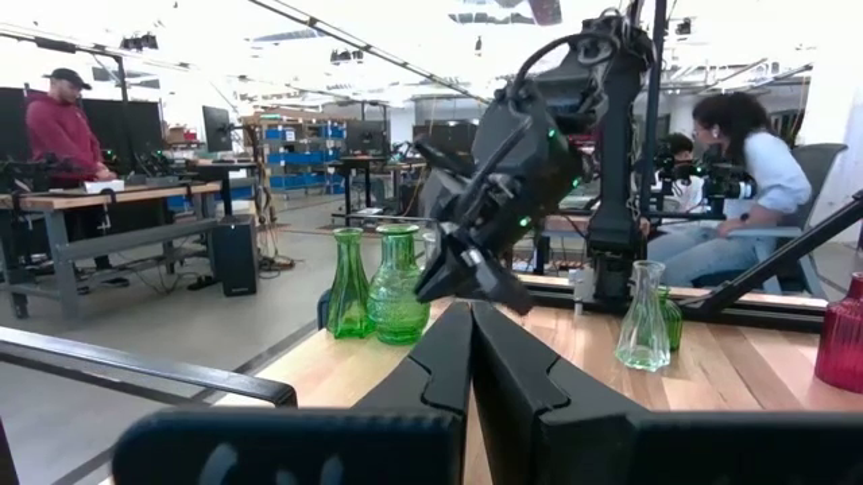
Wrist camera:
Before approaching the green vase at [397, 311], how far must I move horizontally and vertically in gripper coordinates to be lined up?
0.054 m left / 0.186 m down
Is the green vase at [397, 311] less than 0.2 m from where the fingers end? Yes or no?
No
